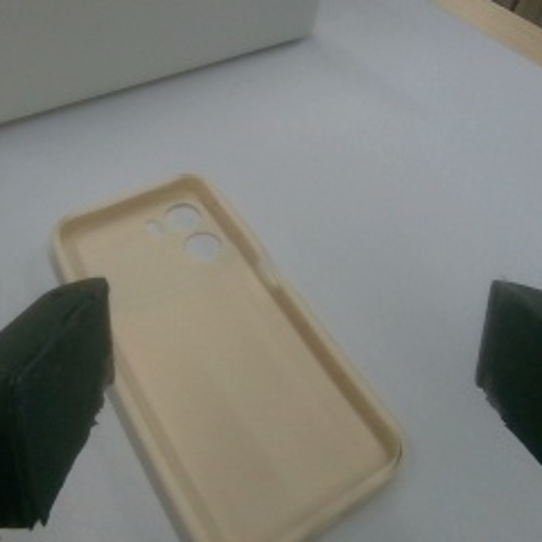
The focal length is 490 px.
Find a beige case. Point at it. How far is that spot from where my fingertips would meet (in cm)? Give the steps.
Where the fingertips would meet: at (291, 299), depth: about 11.2 cm
Beige case: at (267, 439), depth: about 18.2 cm
Forward = object depth - fingertip depth = 18.2 - 11.2 = 7.0 cm
Right of the fingertips: about -0.3 cm
Down from the fingertips: about 5.6 cm
Total distance = sqrt(forward^2 + right^2 + down^2) = sqrt(7.0^2 + (-0.3)^2 + 5.6^2) = 9.0 cm
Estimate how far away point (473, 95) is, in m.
0.32
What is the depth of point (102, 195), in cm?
24.9
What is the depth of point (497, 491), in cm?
17.6
